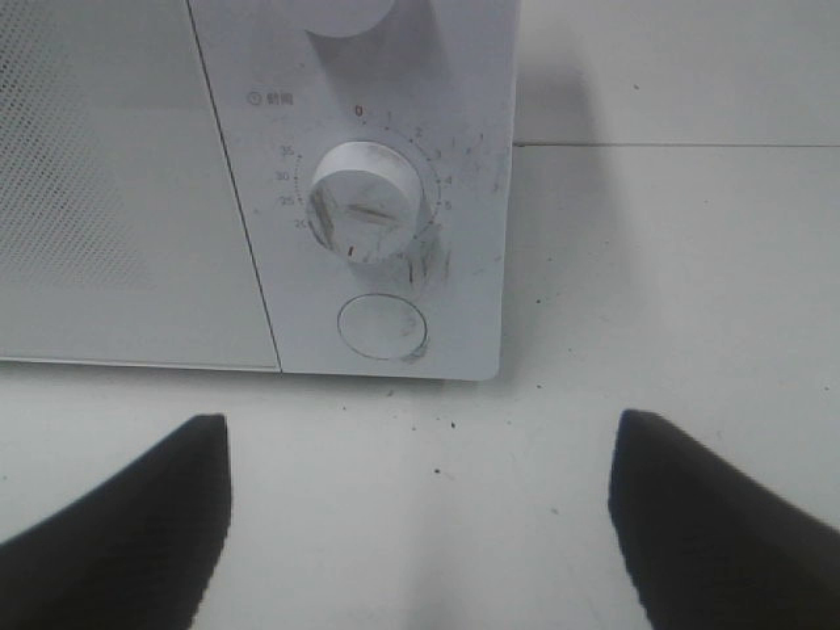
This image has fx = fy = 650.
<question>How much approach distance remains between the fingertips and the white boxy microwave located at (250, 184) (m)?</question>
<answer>0.123m</answer>
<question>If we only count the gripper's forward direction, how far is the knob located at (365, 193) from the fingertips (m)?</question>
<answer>0.099m</answer>
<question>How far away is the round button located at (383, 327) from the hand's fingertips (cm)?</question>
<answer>14.1cm</answer>
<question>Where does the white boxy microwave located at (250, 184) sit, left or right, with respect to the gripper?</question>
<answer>left</answer>
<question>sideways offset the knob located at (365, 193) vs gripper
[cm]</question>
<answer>left 1.5cm</answer>
